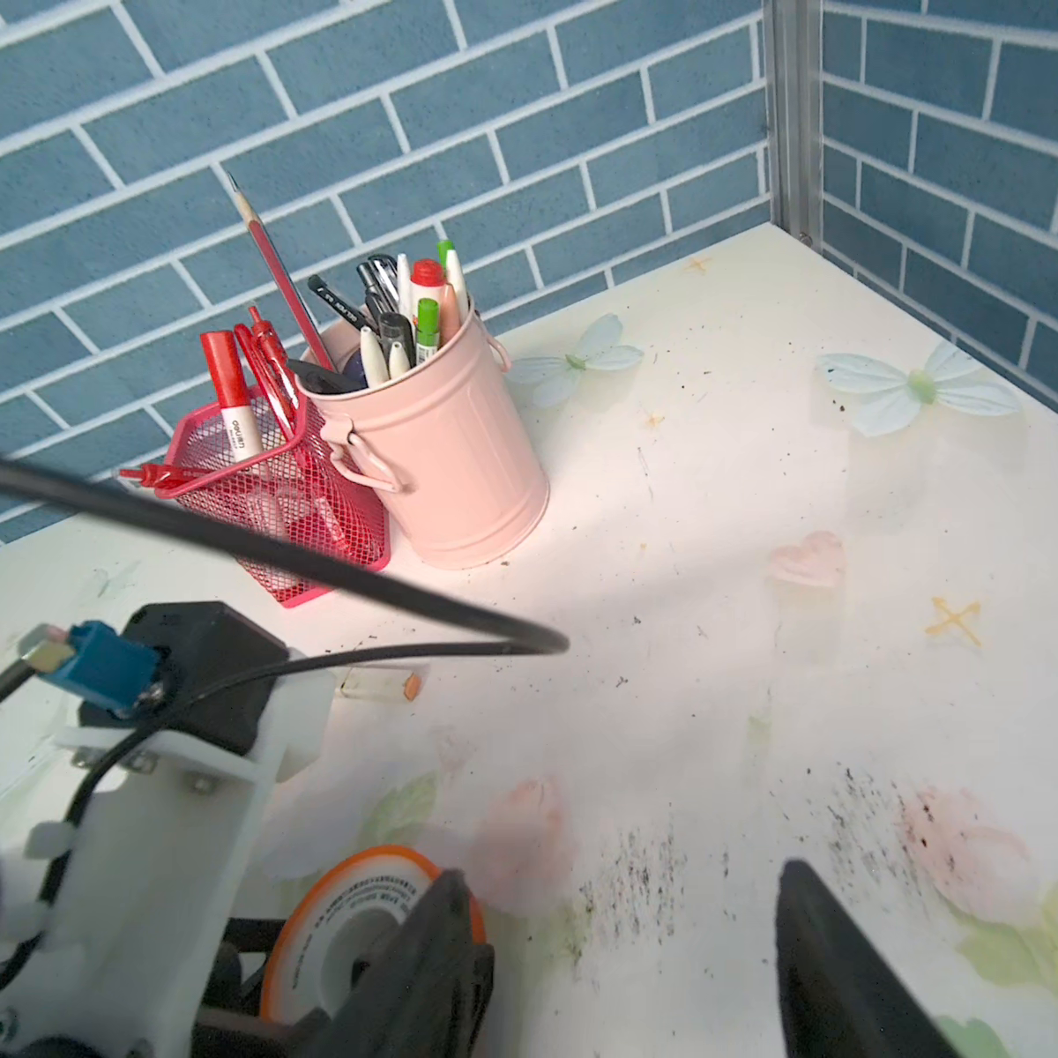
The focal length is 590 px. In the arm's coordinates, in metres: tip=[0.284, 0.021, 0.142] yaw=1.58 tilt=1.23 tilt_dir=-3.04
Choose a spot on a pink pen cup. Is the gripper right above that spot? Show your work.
Pink pen cup: at (426, 438)
Going straight down, the gripper lands at: (726, 1020)
Gap right in the image ~ -0.107 m
Gap up in the image ~ 0.207 m
Image right, in the arm's axes = (cos(yaw), sin(yaw)) = (cos(1.58), sin(1.58)) = (-0.009, 1.000)
Image up, in the arm's axes = (-sin(yaw), cos(yaw)) = (-1.000, -0.009)
Move = gap right * image right + gap up * image up = -0.107 * (-0.009, 1.000) + 0.207 * (-1.000, -0.009) = (-0.206, -0.109) m
New position = tip + move = (0.284, 0.021) + (-0.206, -0.109) = (0.078, -0.088) m
Length of the move = sqrt((-0.206)**2 + (-0.109)**2) = 0.233 m
Lined up (within 0.02 m)? 0.233 >= 0.02, so no
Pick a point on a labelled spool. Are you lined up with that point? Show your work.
Labelled spool: at (344, 923)
Going straight down, the gripper lands at: (726, 1020)
Gap right in the image ~ -0.119 m
Gap up in the image ~ 0.022 m
Image right, in the arm's axes = (cos(yaw), sin(yaw)) = (cos(1.58), sin(1.58)) = (-0.009, 1.000)
Image up, in the arm's axes = (-sin(yaw), cos(yaw)) = (-1.000, -0.009)
Move = gap right * image right + gap up * image up = -0.119 * (-0.009, 1.000) + 0.022 * (-1.000, -0.009) = (-0.021, -0.119) m
New position = tip + move = (0.284, 0.021) + (-0.021, -0.119) = (0.263, -0.098) m
Length of the move = sqrt((-0.021)**2 + (-0.119)**2) = 0.121 m
Lined up (within 0.02 m)? 0.121 >= 0.02, so no
